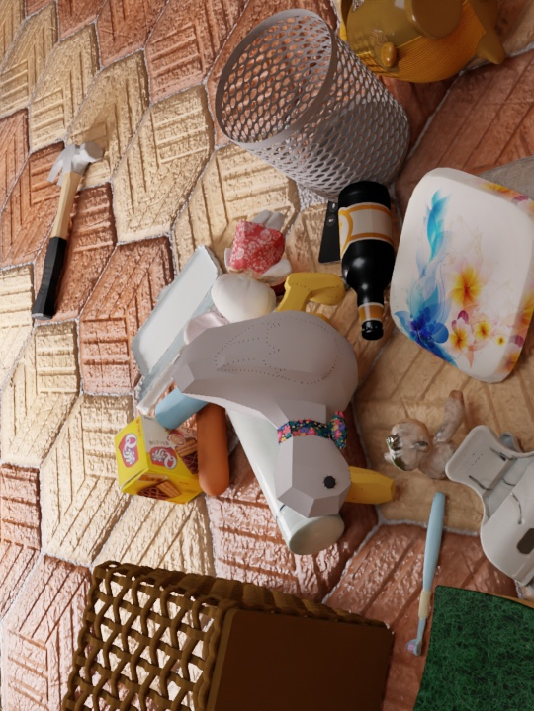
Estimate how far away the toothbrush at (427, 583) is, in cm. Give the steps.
Opposite edges: (442, 492), (413, 654)
Physical span across the line of sight ≈ 15.7 cm
Span in pixels = √((442 - 413)² + (654 - 492)²) = 165 px
Focal length ≈ 910 px
Depth = focal length · physical span / span in pixels = 910 · 15.7 / 165 = 86.6 cm
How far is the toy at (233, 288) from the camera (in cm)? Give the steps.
Opposite edges: (257, 214), (194, 338)
Physical span across the line of sight ≈ 17.2 cm
Span in pixels = √((257 - 194)² + (338 - 214)²) = 139 px
Depth = focal length · physical span / span in pixels = 910 · 17.2 / 139 = 112.6 cm
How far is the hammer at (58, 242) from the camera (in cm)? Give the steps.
Opposite edges: (84, 142), (32, 316)
Physical span across the line of sight ≈ 32.7 cm
Span in pixels = √((84 - 32)² + (316 - 142)²) = 182 px
Depth = focal length · physical span / span in pixels = 910 · 32.7 / 182 = 163.5 cm
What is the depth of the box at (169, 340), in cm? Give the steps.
Opposite edges: (215, 255), (135, 408)
Physical span across the line of sight ≈ 24.1 cm
Span in pixels = √((215 - 135)² + (408 - 255)²) = 173 px
Depth = focal length · physical span / span in pixels = 910 · 24.1 / 173 = 126.8 cm
